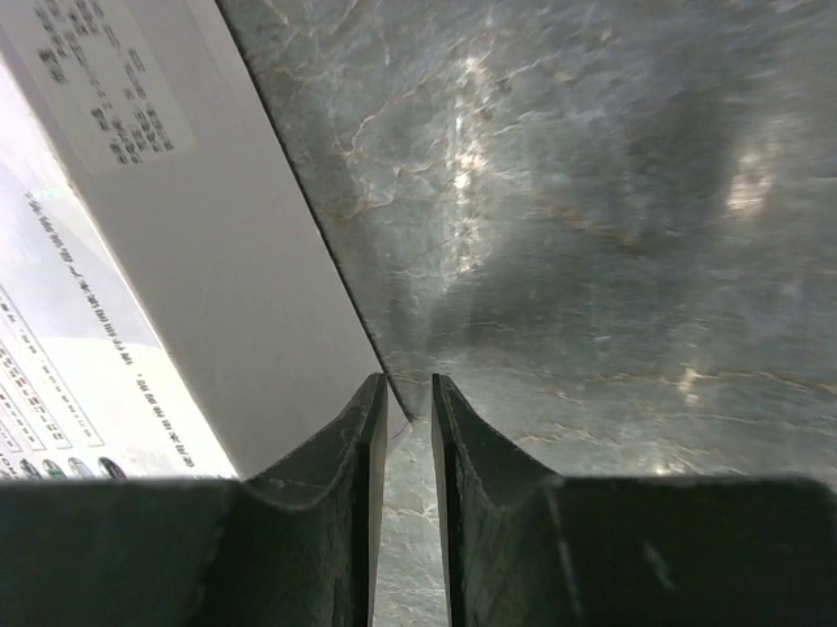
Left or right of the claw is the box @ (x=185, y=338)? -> left
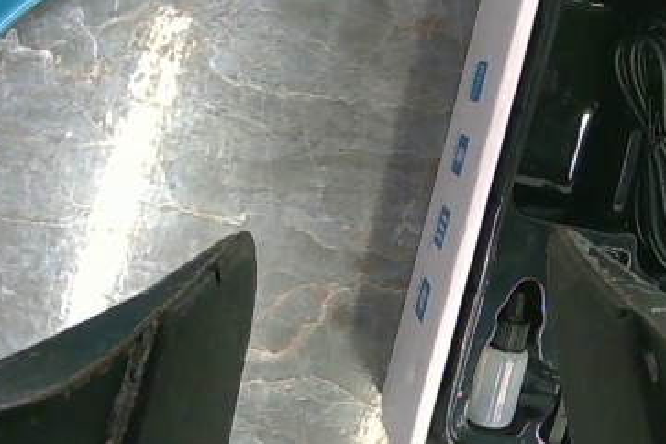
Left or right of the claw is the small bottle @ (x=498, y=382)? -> right
